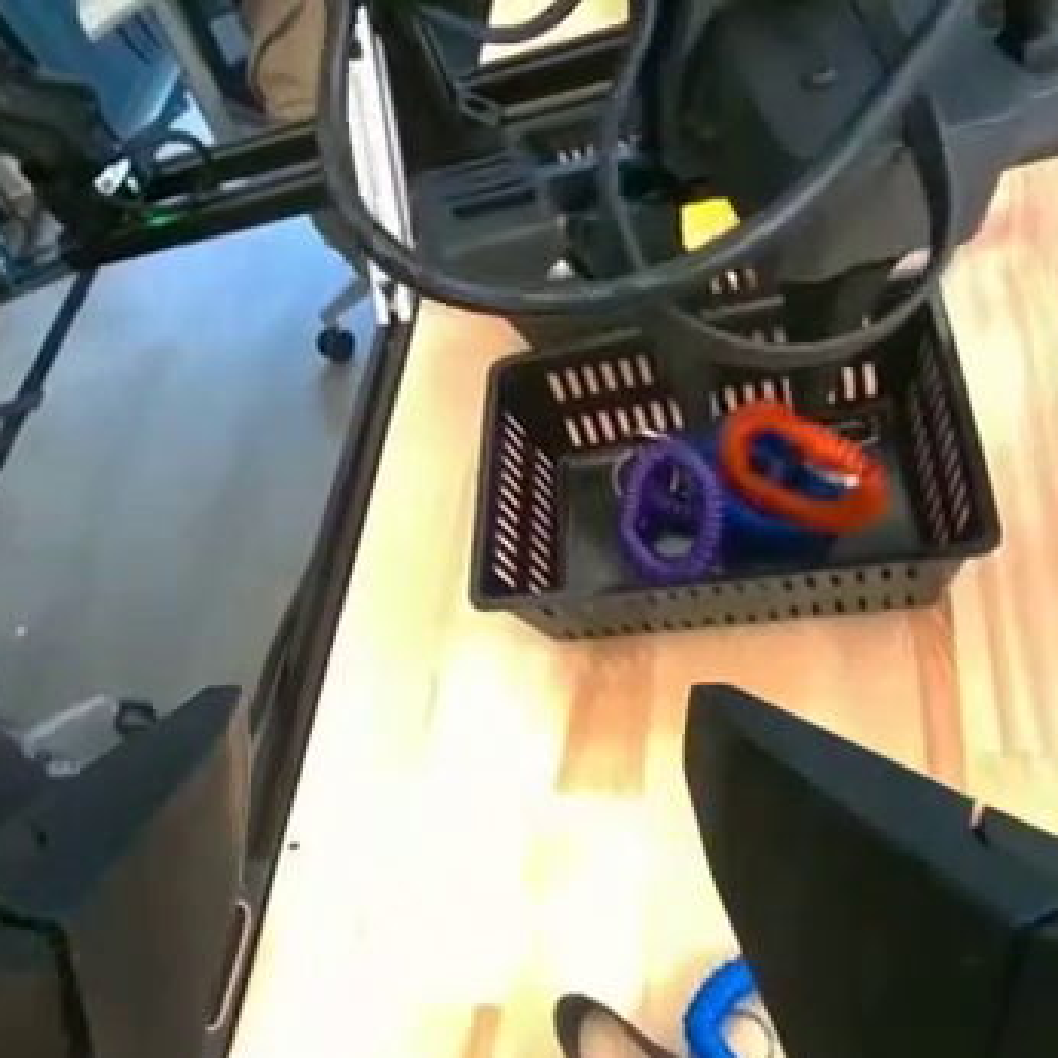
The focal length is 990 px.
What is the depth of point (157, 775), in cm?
8.1
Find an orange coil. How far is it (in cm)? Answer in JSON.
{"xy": [845, 515], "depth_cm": 33.7}
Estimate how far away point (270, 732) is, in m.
0.40
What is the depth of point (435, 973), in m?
0.32
